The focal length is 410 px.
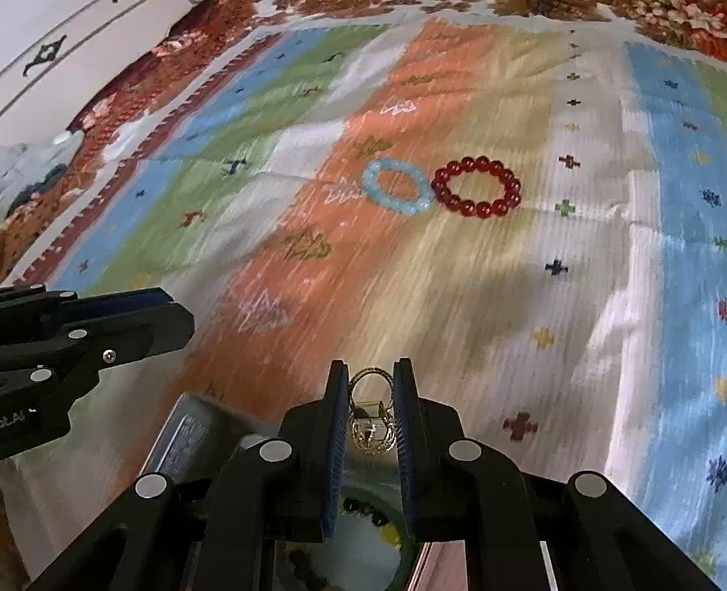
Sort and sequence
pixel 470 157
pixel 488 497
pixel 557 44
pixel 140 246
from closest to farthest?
pixel 488 497 < pixel 470 157 < pixel 140 246 < pixel 557 44

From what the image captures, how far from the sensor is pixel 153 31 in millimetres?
823

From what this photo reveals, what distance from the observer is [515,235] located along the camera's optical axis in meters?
0.28

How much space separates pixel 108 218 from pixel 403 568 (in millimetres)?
483

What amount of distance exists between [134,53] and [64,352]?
1.08 meters

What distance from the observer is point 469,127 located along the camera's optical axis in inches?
14.24

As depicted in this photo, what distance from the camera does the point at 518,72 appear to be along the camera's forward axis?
406 mm

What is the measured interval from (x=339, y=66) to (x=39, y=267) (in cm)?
49.3

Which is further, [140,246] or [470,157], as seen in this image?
[140,246]

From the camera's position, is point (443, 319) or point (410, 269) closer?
point (443, 319)

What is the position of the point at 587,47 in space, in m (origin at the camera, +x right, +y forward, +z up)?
(0.306, 0.416, 0.337)

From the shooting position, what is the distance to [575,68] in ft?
1.27

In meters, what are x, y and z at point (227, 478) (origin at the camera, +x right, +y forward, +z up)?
(-0.027, 0.070, -0.036)

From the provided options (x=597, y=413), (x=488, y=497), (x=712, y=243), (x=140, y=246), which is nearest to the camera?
(x=488, y=497)

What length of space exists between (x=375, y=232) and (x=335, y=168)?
99mm

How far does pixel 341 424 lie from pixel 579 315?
197 millimetres

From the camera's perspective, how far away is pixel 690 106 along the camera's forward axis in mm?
320

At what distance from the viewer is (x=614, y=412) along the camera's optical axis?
0.19m

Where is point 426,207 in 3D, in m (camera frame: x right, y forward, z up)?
(0.050, 0.315, 0.070)

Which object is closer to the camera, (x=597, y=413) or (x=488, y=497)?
(x=488, y=497)

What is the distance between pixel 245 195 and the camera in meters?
0.38

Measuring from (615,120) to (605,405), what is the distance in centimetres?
29.2

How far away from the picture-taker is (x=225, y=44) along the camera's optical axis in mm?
690
